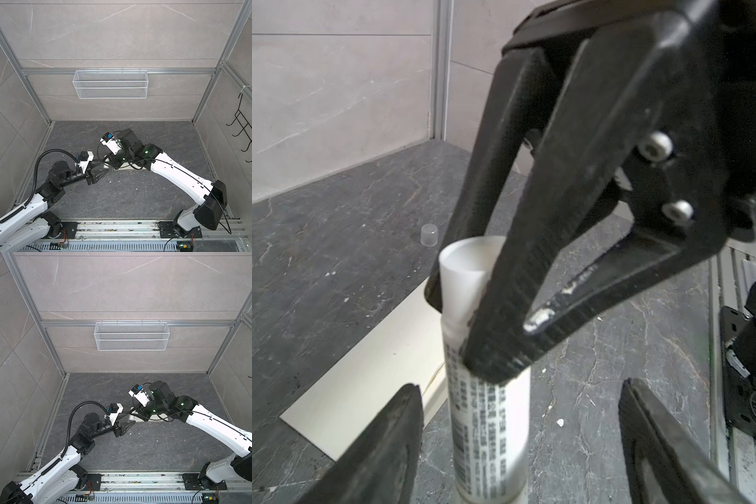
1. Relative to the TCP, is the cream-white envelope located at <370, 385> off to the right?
no
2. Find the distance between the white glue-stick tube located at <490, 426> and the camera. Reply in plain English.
Close to 0.087 m.
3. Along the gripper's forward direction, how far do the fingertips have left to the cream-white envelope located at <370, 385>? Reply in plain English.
Close to 0.163 m.
